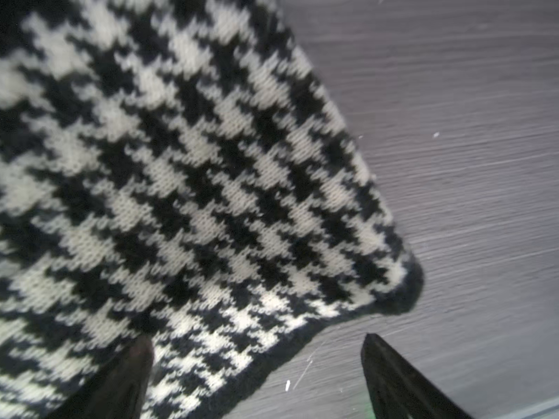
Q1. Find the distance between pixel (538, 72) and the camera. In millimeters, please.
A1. 140 millimeters or so.

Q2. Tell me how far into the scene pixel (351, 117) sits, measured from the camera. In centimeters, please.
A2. The depth is 11.8 centimeters.

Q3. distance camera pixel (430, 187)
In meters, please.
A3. I'd say 0.143 meters.

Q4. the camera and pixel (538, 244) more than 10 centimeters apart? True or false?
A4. true

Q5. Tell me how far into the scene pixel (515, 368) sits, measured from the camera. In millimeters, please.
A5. I'd say 213 millimeters.

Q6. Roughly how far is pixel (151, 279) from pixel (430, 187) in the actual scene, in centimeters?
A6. About 16.0 centimeters.

